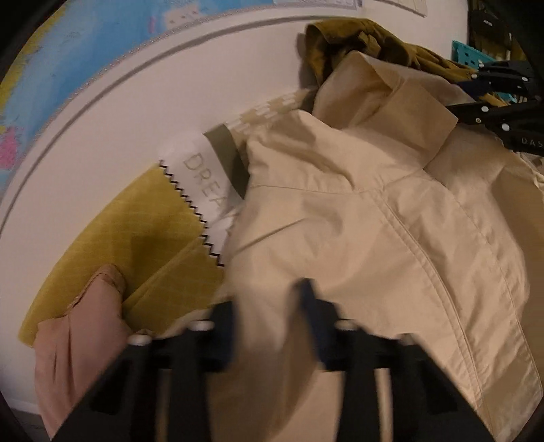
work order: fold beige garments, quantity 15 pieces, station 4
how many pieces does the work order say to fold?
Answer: 15 pieces
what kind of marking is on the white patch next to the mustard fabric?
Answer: dark printed letters
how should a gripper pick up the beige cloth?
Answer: pinch a raised fold and lift gently
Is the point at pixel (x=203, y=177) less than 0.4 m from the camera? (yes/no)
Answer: Yes
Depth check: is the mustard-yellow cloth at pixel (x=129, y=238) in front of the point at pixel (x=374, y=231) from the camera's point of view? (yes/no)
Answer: No
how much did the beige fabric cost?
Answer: can't tell from the photo
